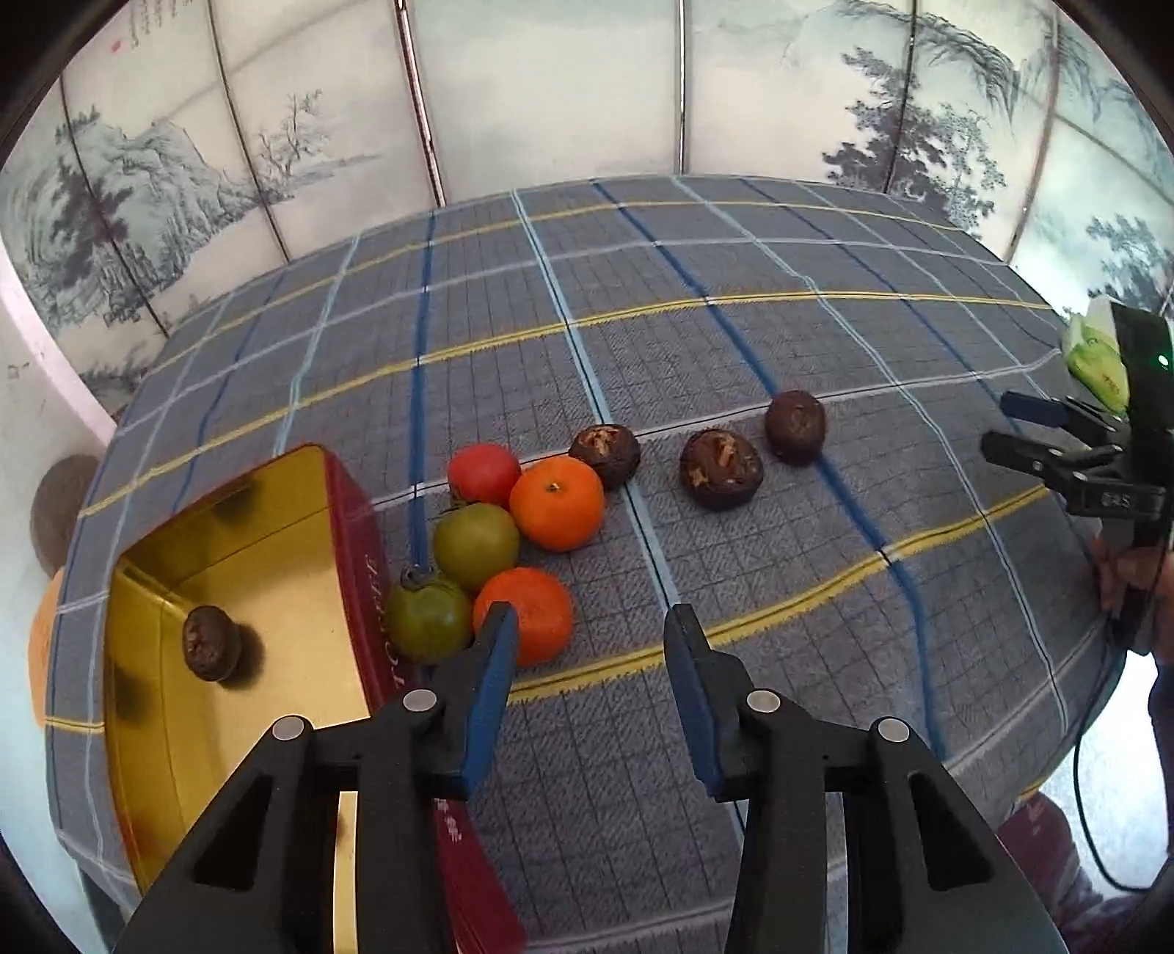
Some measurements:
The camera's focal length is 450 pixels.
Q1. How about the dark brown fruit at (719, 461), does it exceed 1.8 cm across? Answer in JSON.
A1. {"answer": true}

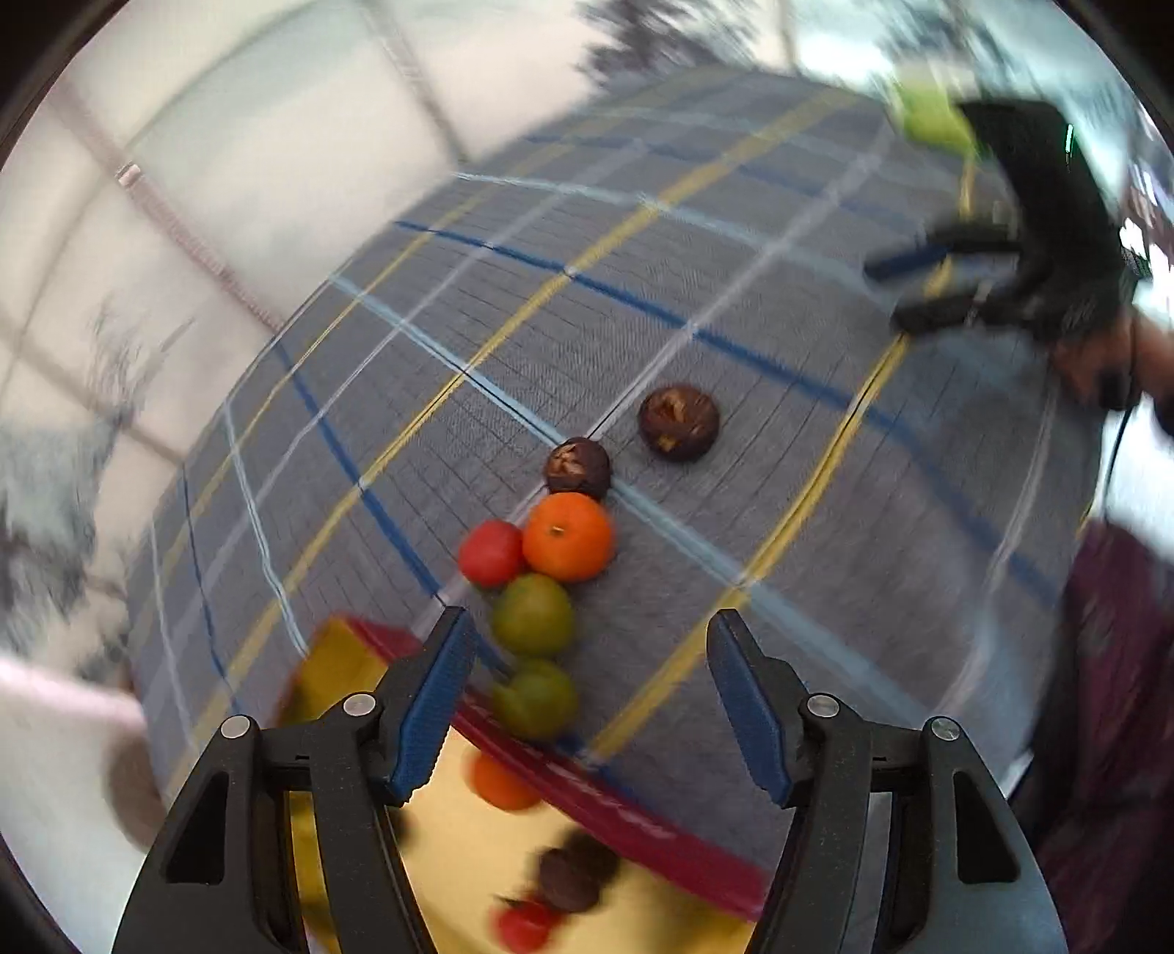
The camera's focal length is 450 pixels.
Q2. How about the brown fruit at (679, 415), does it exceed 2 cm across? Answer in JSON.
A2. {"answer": true}

